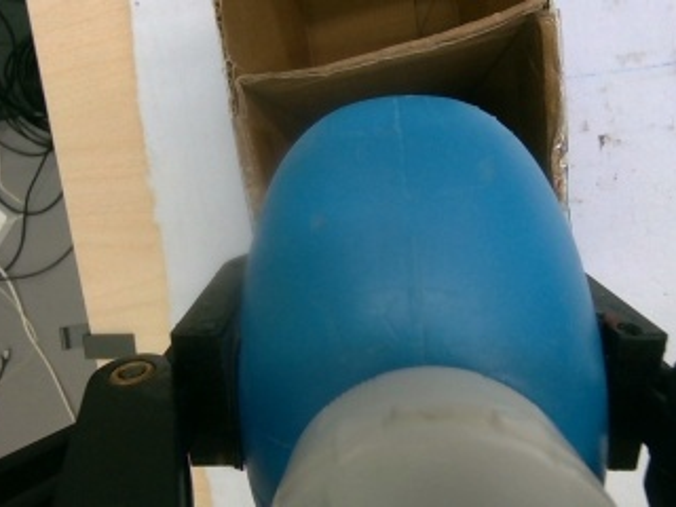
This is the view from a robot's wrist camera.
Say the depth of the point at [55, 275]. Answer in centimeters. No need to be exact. 106 centimeters
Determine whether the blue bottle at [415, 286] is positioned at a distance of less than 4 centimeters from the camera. no
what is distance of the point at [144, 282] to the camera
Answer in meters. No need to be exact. 0.36 meters
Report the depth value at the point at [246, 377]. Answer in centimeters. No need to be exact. 8 centimeters
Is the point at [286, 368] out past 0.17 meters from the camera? no
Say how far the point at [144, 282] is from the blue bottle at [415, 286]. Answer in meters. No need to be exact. 0.33 meters
